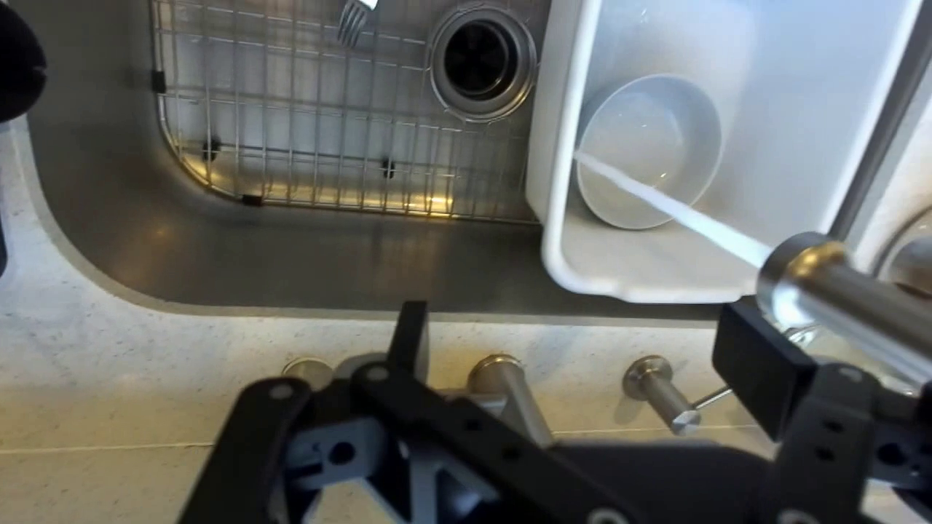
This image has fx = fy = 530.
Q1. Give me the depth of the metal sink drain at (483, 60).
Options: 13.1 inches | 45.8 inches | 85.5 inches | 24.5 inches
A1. 24.5 inches

